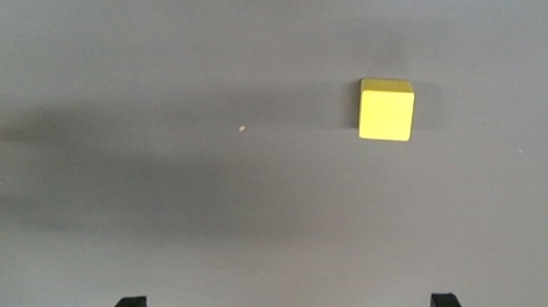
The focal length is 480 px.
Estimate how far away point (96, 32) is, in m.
0.505
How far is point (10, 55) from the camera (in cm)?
52.0
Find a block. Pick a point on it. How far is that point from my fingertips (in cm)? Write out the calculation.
Where the fingertips would meet: pixel (290, 303), depth ≈ 16.4 cm
Block: pixel (387, 109), depth ≈ 46.9 cm
Forward = object depth − fingertip depth = 46.9 − 16.4 = 30.5 cm
Right of the fingertips ≈ 7.5 cm
Down from the fingertips ≈ -7.9 cm
Straight-line distance = √(forward² + right² + down²) = √(30.5² + 7.5² + (-7.9)²) = 32.4 cm
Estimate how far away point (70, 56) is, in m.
0.516
